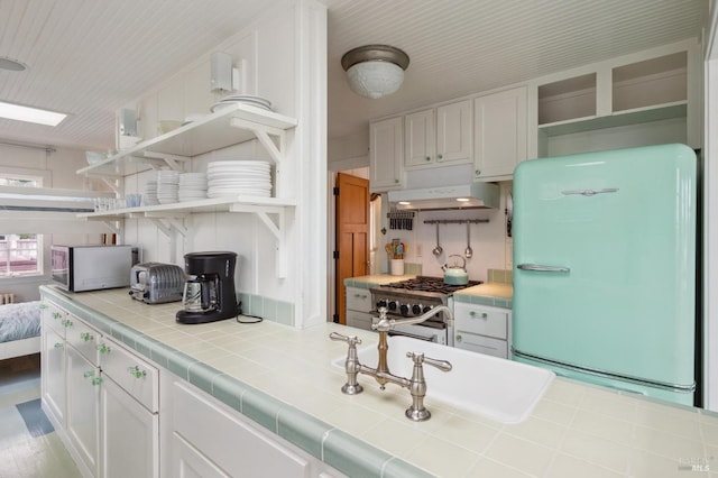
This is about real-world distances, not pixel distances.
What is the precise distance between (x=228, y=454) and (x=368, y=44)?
1972 millimetres

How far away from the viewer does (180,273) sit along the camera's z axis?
2.21m

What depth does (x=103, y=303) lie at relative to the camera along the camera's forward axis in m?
2.13

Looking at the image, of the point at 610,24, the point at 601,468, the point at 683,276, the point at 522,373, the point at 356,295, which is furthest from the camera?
the point at 356,295

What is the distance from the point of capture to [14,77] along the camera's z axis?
97.1 inches

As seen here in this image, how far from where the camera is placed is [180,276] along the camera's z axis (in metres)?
2.20

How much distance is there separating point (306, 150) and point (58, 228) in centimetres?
282

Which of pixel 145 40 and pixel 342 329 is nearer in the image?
pixel 342 329

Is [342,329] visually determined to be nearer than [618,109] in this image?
Yes

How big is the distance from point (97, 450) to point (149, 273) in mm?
886

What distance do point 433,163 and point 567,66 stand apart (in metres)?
1.09

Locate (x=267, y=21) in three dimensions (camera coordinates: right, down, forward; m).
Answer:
(-0.43, -1.02, 1.72)

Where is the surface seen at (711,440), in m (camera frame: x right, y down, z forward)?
(0.72, 0.41, 0.75)

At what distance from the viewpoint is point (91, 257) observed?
2.50m

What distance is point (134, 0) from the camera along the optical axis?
1.62m

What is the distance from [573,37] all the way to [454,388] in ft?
6.37

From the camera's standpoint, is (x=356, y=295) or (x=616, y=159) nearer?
(x=616, y=159)

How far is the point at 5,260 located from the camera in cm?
446

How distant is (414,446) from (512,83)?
2.58 m

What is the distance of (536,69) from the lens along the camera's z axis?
237cm

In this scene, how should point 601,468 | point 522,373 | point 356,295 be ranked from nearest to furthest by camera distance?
point 601,468 → point 522,373 → point 356,295

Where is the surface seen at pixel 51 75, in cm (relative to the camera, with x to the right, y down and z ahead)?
(-204, -108, 243)

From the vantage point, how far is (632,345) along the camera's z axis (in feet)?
5.28
